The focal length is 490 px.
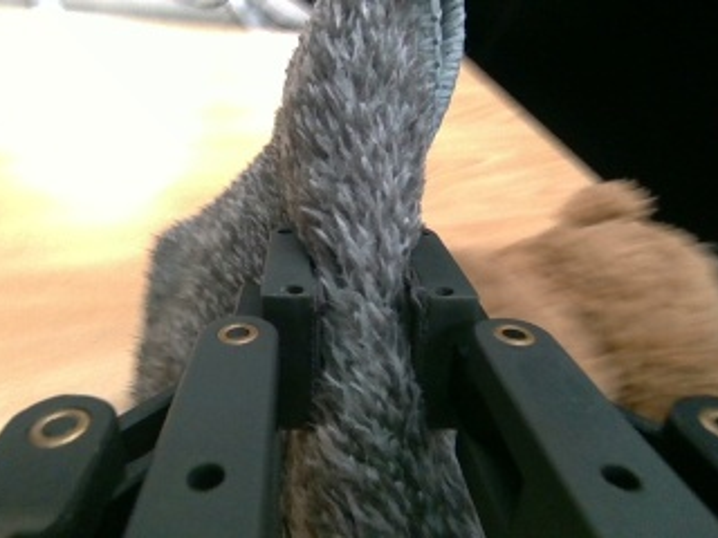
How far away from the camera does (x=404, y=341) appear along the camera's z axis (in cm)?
9.0

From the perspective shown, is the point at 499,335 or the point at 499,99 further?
the point at 499,99

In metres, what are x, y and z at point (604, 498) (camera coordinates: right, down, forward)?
(0.024, 0.023, 0.050)

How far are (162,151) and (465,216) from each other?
23.9 centimetres

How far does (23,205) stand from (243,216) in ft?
0.602

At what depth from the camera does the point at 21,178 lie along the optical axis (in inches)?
10.02

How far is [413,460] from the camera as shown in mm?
85

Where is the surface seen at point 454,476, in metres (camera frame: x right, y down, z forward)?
(0.017, 0.037, 0.087)

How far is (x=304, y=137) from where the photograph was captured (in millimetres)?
99

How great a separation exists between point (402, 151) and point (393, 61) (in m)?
0.019

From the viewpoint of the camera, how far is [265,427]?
57 mm

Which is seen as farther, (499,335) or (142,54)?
(142,54)

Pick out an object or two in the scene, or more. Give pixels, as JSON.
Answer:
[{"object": "bear", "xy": [629, 303]}]

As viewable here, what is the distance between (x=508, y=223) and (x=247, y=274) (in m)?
0.342

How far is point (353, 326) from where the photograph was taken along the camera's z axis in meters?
0.089

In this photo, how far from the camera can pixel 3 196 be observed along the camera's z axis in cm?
24.3

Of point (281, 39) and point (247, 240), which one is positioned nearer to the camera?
point (247, 240)

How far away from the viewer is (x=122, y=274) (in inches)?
9.52
